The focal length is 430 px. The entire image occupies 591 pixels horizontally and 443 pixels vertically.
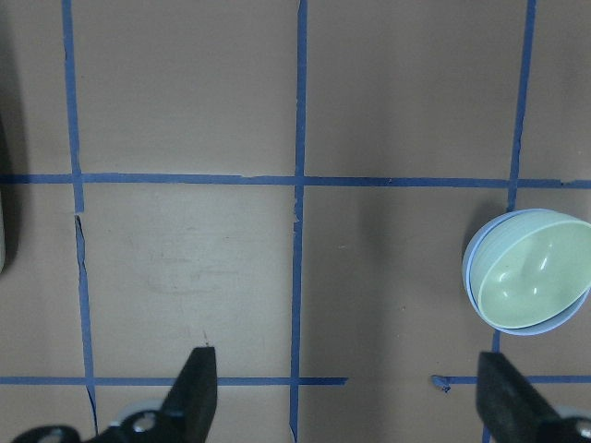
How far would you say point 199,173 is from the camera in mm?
469

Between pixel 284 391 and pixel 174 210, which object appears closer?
pixel 174 210

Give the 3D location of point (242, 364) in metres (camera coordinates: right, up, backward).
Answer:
(-0.066, -0.167, -0.509)

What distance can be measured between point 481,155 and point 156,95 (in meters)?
0.360

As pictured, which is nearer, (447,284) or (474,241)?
(474,241)

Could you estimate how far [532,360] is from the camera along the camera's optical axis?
1.712ft

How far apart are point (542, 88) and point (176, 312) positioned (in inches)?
18.81

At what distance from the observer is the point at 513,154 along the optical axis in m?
0.477

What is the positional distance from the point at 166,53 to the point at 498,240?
38.9 cm

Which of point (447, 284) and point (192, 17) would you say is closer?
point (192, 17)

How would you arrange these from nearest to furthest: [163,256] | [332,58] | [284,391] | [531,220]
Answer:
1. [531,220]
2. [332,58]
3. [163,256]
4. [284,391]

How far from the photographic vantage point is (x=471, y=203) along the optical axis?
19.12 inches

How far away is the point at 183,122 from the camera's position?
0.460 m

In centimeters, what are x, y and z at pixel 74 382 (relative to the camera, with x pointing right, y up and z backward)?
(-26.5, -18.9, -50.7)

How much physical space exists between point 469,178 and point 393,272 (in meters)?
0.136

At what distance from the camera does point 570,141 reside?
0.476 meters

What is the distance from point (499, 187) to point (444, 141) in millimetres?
83

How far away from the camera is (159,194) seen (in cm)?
47.1

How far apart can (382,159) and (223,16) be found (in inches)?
8.88

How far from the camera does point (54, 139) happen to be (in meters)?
0.459

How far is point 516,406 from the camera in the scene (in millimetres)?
119

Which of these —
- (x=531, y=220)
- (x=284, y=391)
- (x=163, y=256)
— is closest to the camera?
(x=531, y=220)

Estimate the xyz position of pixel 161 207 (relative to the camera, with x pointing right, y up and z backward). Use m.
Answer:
(-0.151, 0.018, -0.474)
